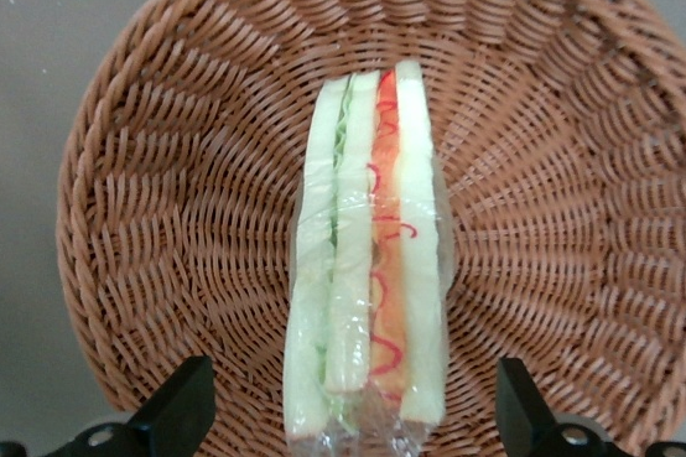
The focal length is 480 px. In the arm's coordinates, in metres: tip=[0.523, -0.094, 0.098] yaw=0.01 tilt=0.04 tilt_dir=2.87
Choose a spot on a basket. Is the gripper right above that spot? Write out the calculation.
Basket: pixel (591, 217)
Spot straight below the gripper: (359, 364)
Gap right in the picture ≈ 0.108 m
Gap up in the picture ≈ 0.034 m
Picture right, in the arm's axes = (cos(yaw), sin(yaw)) = (cos(0.01), sin(0.01)) = (1.000, 0.010)
Picture up, in the arm's axes = (-sin(yaw), cos(yaw)) = (-0.010, 1.000)
Move = gap right × picture right + gap up × picture up = 0.108 × (1.000, 0.010) + 0.034 × (-0.010, 1.000) = (0.108, 0.035) m
New position = tip + move = (0.523, -0.094) + (0.108, 0.035) = (0.631, -0.059) m
Distance to move = √(0.108² + 0.035²) = 0.114 m
Lined up (within 0.02 m)? 0.114 ≥ 0.02, so no
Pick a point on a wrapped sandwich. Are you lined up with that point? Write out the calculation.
Wrapped sandwich: pixel (367, 266)
Spot straight below the gripper: (359, 364)
Gap right in the picture ≈ 0.004 m
Gap up in the picture ≈ 0.036 m
Picture right, in the arm's axes = (cos(yaw), sin(yaw)) = (cos(0.01), sin(0.01)) = (1.000, 0.010)
Picture up, in the arm's axes = (-sin(yaw), cos(yaw)) = (-0.010, 1.000)
Move = gap right × picture right + gap up × picture up = 0.004 × (1.000, 0.010) + 0.036 × (-0.010, 1.000) = (0.004, 0.036) m
New position = tip + move = (0.523, -0.094) + (0.004, 0.036) = (0.527, -0.058) m
Distance to move = √(0.004² + 0.036²) = 0.036 m
Lined up (within 0.02 m)? 0.036 ≥ 0.02, so no
